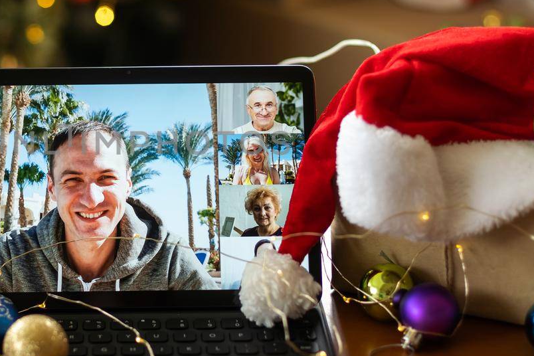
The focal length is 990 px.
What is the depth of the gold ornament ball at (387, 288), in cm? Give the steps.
Opposite edges: (387, 263), (387, 320)
Actual span ~ 4.8 cm
Apparent span = 320 - 263 = 57 px
Distance = focal length * actual span / apparent span = 990 * 4.8 / 57 = 83.4 cm
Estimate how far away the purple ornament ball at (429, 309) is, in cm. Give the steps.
Opposite edges: (397, 309), (460, 310)
Actual span ~ 4.9 cm
Apparent span = sqrt((460 - 397)**2 + (310 - 309)**2) = 63 px
Distance = focal length * actual span / apparent span = 990 * 4.9 / 63 = 77.0 cm
